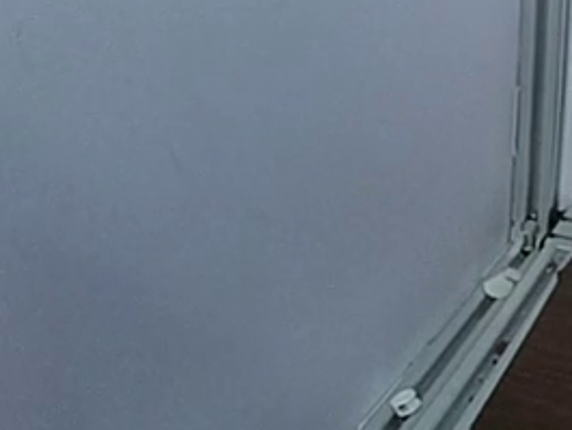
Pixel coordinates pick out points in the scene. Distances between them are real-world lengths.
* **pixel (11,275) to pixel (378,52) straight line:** 8 inches.
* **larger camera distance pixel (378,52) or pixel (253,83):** Pixel (378,52).
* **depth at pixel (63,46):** 7 inches.
